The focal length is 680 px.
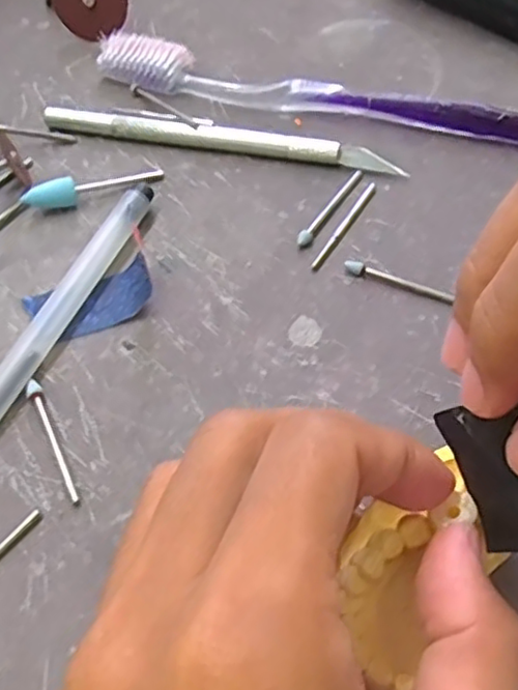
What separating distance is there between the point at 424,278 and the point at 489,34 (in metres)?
0.14

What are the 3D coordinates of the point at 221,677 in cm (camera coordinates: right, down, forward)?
(-0.5, 4.5, 9.0)

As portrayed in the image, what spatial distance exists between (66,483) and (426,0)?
0.848 feet

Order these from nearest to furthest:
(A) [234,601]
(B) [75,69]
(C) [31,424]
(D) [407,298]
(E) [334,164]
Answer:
(A) [234,601]
(C) [31,424]
(D) [407,298]
(E) [334,164]
(B) [75,69]

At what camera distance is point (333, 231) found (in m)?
0.23

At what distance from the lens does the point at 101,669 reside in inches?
4.07

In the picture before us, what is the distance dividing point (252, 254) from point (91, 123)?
0.09 m

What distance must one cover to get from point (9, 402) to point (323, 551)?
4.93 inches

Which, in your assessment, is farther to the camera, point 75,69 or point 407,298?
point 75,69

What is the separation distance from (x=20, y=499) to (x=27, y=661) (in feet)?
0.14

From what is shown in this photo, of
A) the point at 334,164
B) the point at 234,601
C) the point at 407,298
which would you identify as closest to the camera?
the point at 234,601

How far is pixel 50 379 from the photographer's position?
0.21 metres

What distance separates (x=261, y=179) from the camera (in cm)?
25.1

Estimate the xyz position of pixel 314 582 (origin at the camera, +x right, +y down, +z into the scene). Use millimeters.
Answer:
(8, 36, 102)

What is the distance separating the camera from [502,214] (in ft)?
0.43

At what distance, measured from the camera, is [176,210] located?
244mm

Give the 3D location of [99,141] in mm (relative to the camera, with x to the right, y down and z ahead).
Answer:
(-61, -79, 263)

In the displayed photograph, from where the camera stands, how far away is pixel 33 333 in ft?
0.69

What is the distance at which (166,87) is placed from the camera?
276 millimetres

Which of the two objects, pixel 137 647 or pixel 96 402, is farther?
pixel 96 402

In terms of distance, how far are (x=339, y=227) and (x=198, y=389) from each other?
0.256 feet

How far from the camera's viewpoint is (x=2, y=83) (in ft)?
0.94

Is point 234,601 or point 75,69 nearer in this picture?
point 234,601
